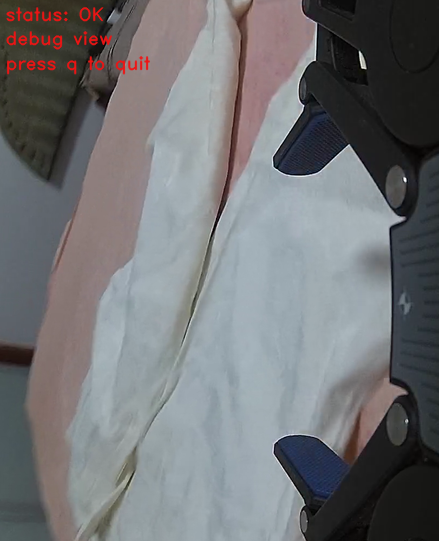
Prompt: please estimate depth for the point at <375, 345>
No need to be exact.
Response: 211 mm

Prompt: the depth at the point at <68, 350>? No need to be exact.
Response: 629 mm

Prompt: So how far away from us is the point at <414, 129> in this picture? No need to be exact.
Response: 55 mm

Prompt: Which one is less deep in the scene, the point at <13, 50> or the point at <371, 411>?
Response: The point at <371, 411>

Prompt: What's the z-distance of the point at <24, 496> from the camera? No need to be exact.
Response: 968 mm

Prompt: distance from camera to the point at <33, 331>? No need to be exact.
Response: 1720 mm

